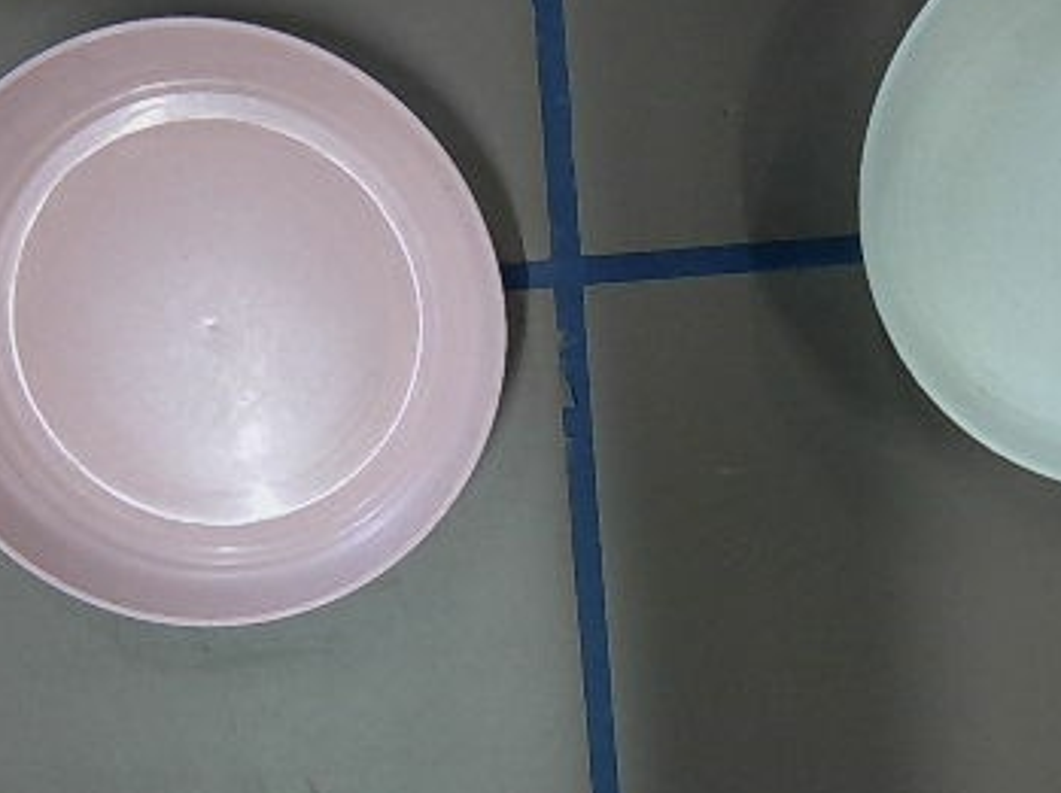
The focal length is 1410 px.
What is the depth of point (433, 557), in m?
0.505
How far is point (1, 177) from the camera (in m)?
0.471
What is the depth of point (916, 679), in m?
0.514
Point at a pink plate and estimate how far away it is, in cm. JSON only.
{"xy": [199, 311], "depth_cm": 48.8}
